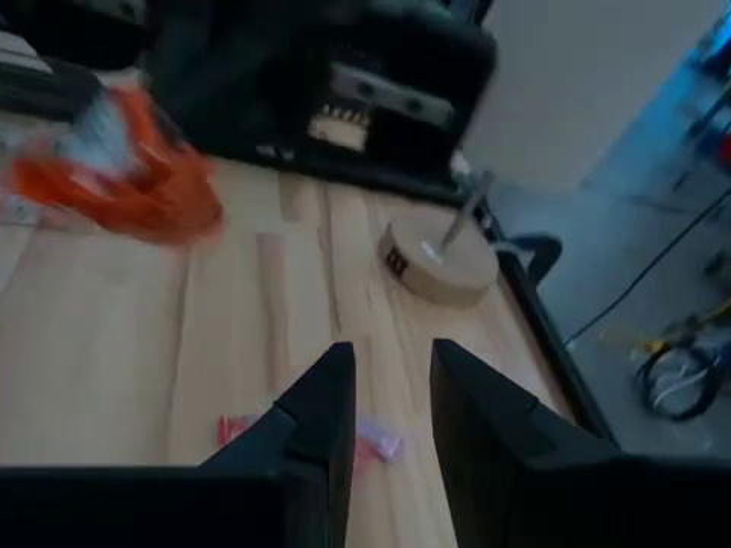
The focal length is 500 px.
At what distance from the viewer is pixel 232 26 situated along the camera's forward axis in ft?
0.550

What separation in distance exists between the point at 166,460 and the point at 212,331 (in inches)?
4.68

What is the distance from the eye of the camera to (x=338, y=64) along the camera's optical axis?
0.183 meters

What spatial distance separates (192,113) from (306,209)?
44.5 centimetres

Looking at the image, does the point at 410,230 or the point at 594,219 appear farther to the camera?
the point at 594,219

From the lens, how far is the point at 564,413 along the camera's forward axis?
20.03 inches

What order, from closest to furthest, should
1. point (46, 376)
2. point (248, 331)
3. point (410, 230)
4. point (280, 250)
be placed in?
point (46, 376), point (248, 331), point (280, 250), point (410, 230)

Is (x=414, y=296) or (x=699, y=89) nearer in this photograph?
(x=414, y=296)

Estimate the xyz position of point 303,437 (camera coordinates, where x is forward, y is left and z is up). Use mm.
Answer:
(65, 8, -22)

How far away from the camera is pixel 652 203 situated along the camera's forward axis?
359.9 cm

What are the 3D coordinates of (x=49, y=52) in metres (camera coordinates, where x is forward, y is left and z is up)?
(0.205, 0.137, 0.096)

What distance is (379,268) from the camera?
0.566m

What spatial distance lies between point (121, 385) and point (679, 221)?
13.049 ft

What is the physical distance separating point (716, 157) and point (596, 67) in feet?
13.597

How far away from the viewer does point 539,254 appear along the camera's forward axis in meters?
0.683

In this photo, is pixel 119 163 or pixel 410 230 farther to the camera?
pixel 410 230

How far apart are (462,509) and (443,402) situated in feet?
0.057

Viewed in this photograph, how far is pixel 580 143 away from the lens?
1.421ft

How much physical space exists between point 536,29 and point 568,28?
0.023 metres

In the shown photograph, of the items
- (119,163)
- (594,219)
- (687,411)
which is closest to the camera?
(119,163)

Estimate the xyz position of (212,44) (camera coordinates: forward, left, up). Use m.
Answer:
(0.165, 0.052, 0.078)

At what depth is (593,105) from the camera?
41.0 cm

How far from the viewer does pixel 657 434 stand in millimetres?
1877
